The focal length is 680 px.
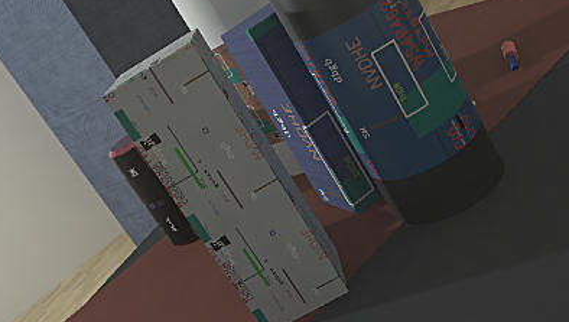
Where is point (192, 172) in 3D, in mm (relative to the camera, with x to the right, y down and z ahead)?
(-58, 7, 429)

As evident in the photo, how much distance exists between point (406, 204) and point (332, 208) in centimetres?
11.5

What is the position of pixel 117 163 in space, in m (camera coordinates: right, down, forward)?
(-0.167, 0.003, 0.676)

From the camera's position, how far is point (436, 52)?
45.4 centimetres

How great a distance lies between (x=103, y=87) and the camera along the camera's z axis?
89.86 inches

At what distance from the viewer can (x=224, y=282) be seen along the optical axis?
1.901 ft

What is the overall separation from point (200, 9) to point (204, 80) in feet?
0.838

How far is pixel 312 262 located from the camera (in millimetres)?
454

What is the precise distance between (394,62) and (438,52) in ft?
0.122

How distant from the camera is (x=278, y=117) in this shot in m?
0.569

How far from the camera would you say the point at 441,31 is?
874mm

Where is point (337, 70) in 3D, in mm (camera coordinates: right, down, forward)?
(34, -60, 447)

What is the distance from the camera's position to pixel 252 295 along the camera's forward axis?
459 millimetres

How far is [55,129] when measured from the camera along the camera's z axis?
2.528m

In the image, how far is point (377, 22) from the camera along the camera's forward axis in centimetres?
42.9
